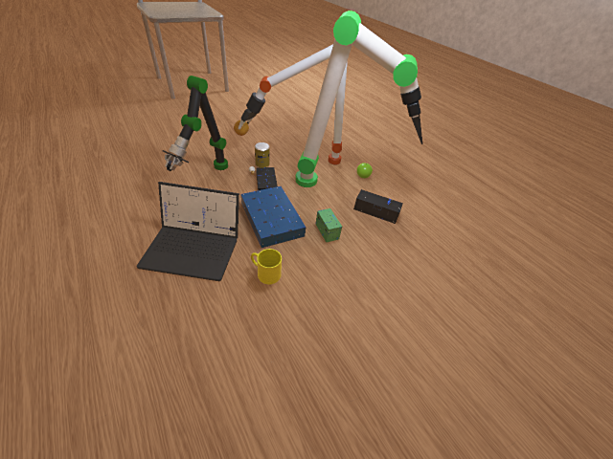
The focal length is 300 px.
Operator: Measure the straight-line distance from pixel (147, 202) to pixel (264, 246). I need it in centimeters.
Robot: ~57.3 centimetres
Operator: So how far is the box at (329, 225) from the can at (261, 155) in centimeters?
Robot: About 56.1 centimetres.
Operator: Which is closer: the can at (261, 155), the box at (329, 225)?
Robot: It's the box.
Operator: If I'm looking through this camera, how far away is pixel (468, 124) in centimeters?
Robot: Estimated at 215.3 centimetres.
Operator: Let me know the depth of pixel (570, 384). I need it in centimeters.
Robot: It's 90.9 centimetres away.
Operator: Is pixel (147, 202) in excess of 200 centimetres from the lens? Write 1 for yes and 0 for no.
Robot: 0
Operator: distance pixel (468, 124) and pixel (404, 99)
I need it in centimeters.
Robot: Best guess: 130.7 centimetres.
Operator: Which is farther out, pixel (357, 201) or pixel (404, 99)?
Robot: That would be pixel (357, 201).
